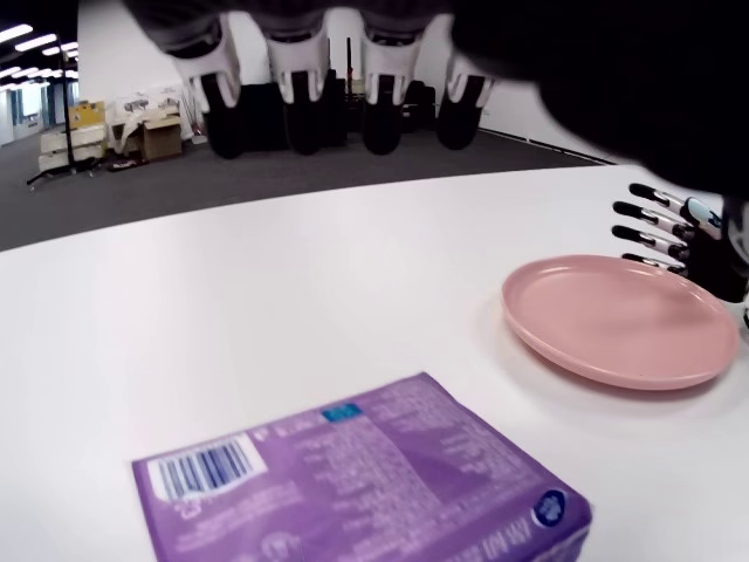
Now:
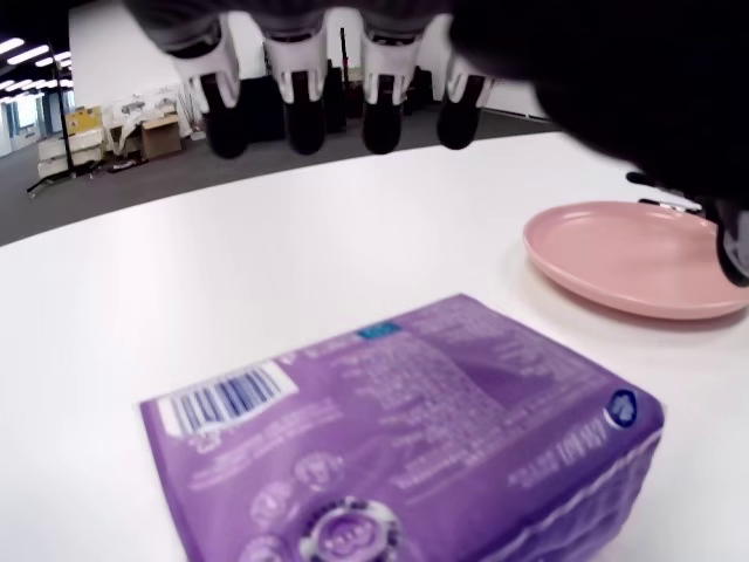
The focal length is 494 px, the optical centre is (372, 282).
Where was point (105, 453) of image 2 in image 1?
[95, 481]
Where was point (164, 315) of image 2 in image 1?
[153, 346]
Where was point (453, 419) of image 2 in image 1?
[397, 509]
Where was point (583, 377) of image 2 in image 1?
[518, 476]
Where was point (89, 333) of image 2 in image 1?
[81, 357]
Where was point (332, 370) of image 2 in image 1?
[297, 453]
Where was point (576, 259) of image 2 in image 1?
[552, 318]
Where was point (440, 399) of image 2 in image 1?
[388, 489]
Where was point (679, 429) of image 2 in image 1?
[628, 499]
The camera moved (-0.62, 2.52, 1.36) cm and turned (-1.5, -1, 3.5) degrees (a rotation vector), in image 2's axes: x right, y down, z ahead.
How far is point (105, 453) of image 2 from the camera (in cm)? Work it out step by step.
Match in image 1: (95, 481)
Lens distortion: too large to triangulate
Depth ~ 20.1 cm
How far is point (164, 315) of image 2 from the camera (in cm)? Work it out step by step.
Match in image 1: (153, 346)
Lens distortion: too large to triangulate
Depth ~ 32.7 cm
